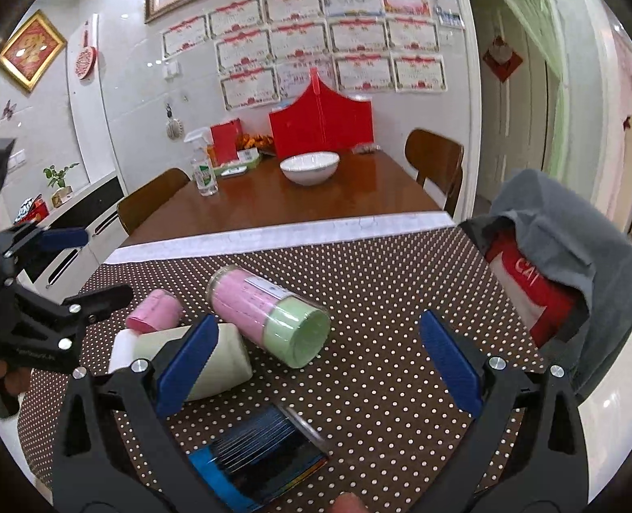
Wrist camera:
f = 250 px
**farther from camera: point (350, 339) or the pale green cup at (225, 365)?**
point (350, 339)

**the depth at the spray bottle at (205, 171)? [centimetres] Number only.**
69.9

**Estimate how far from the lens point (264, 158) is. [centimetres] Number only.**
102.5

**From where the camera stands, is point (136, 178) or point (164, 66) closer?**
point (164, 66)

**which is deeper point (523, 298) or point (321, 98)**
point (321, 98)

